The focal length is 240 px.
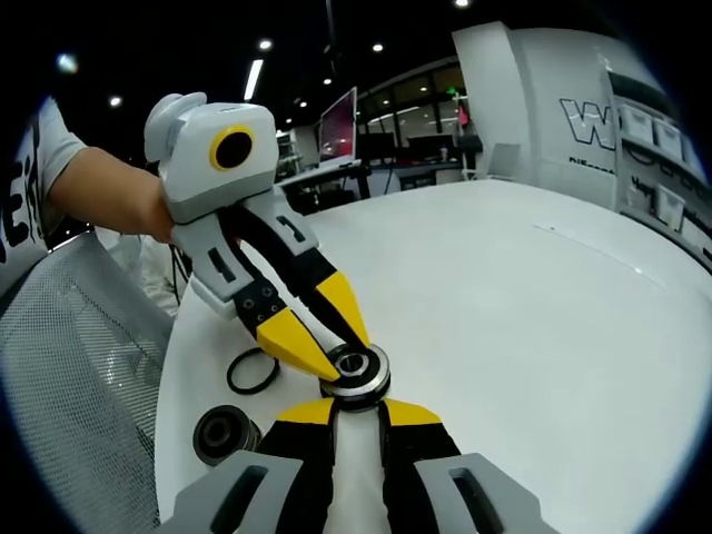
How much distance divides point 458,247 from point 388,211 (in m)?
0.235

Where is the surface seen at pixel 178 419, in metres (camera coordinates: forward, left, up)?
(0.113, 0.132, -0.101)

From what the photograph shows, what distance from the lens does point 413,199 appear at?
57.6cm

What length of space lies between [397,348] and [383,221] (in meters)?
0.311

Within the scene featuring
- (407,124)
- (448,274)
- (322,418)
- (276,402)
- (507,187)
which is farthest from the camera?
(407,124)

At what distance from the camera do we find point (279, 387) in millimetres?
141

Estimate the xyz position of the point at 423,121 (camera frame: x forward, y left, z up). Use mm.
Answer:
(2891, -996, 2474)

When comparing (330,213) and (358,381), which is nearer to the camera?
(358,381)

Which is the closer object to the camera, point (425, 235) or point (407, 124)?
point (425, 235)

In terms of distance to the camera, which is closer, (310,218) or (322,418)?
(322,418)

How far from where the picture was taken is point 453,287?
212mm

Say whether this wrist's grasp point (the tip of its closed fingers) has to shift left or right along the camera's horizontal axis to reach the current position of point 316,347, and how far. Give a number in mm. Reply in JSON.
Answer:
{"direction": "left", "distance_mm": 25}

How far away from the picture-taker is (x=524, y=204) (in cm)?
47.6

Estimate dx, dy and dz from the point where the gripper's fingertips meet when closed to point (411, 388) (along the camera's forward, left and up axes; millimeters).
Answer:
(3, -28, -1)

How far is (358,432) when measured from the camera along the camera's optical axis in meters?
0.109

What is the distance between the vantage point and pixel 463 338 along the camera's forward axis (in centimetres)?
15.5

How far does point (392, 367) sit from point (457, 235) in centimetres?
25.3

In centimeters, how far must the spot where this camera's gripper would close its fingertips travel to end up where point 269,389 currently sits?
6.6

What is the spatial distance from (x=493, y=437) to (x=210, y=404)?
18.1 cm

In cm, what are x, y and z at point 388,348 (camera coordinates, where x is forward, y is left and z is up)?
(16.0, -2.1, -4.6)

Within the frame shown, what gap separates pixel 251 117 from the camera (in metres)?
0.095

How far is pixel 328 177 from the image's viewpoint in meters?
0.631

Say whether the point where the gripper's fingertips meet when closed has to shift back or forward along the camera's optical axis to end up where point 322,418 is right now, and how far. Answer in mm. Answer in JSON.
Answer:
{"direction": "back", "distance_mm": 40}

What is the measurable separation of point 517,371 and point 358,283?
172 millimetres

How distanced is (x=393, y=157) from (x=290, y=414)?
2658mm

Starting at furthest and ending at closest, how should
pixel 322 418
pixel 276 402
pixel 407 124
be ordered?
pixel 407 124 > pixel 276 402 > pixel 322 418

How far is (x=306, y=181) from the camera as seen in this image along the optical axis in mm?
597
